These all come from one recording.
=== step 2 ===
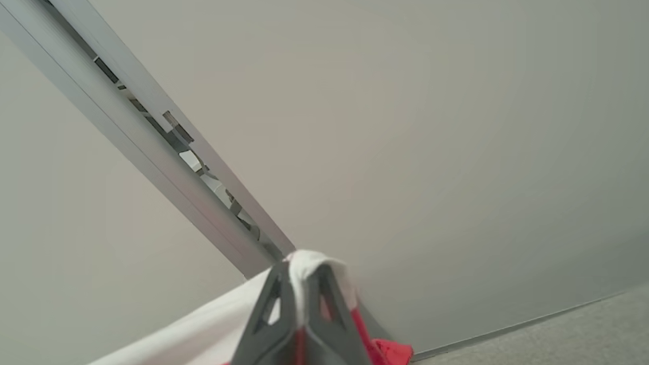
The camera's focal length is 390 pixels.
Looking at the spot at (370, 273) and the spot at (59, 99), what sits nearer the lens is the spot at (59, 99).
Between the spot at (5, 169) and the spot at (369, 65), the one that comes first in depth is the spot at (369, 65).
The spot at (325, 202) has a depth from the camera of 14.0 inches.
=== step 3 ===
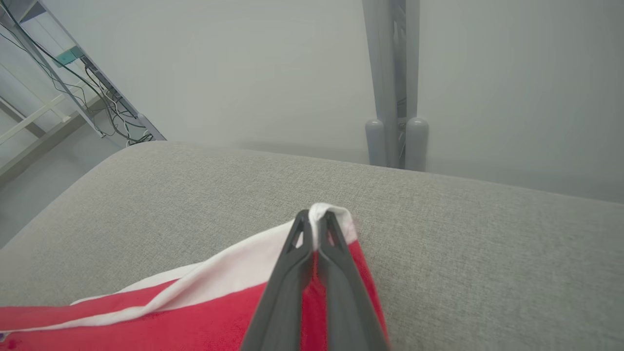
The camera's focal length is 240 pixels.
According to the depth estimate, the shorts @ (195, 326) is 6.1 inches from the camera.
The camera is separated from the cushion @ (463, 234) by 7.3 inches.
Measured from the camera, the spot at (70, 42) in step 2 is 11.9 inches away.
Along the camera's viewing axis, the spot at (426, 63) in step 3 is 12.8 inches out.
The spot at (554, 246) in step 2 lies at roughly 13.8 inches from the camera.
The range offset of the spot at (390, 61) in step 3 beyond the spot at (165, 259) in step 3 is 4.6 inches.
